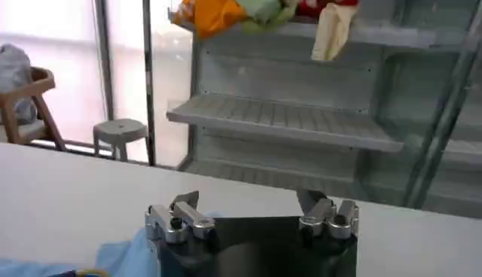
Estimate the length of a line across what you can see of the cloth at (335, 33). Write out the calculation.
Real size: about 10.0 cm
Opposite edges: (317, 29), (348, 36)
Apparent size = sqrt((348 - 317)^2 + (36 - 29)^2) = 32 px
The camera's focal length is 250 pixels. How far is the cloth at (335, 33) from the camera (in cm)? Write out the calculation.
Depth = focal length * real size / apparent size = 250 * 10.0 / 32 = 78.1 cm
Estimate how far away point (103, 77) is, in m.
1.652
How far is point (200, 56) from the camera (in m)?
1.266
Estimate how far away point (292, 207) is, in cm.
38.2
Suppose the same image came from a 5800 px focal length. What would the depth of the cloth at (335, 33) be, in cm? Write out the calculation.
Depth = focal length * real size / apparent size = 5800 * 10.0 / 32 = 1812.5 cm
